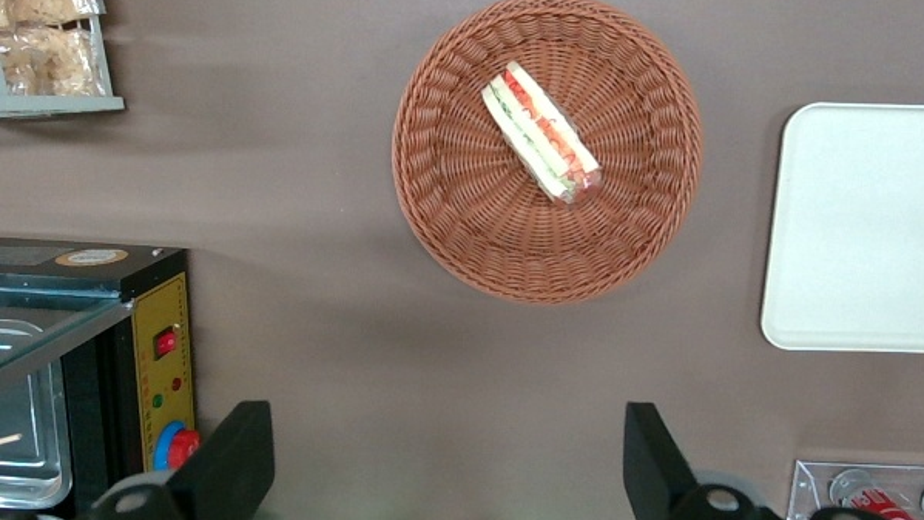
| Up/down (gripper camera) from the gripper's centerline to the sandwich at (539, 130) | up |
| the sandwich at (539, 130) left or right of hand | right |
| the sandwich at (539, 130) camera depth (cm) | 52.3 |
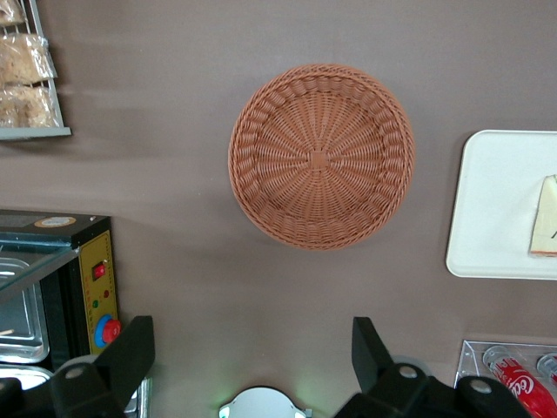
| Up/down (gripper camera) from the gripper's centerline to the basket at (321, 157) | up |
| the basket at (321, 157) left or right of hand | right |
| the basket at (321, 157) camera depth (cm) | 57.0 |
